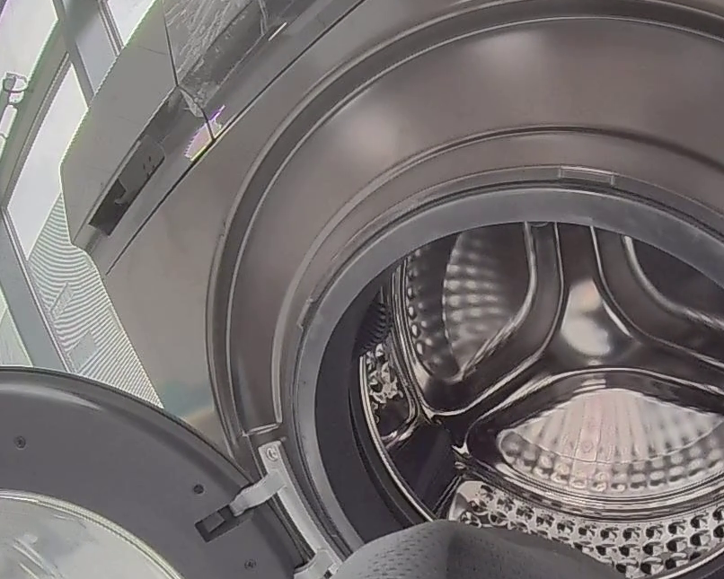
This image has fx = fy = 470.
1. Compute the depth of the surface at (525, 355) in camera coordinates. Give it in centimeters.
50.6 cm
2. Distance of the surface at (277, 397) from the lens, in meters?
0.317 m
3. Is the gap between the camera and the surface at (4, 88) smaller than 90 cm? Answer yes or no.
no
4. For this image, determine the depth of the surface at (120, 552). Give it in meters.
0.269 m
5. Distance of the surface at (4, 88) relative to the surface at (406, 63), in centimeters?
243.7 cm
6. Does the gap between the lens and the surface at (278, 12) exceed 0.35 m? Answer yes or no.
no
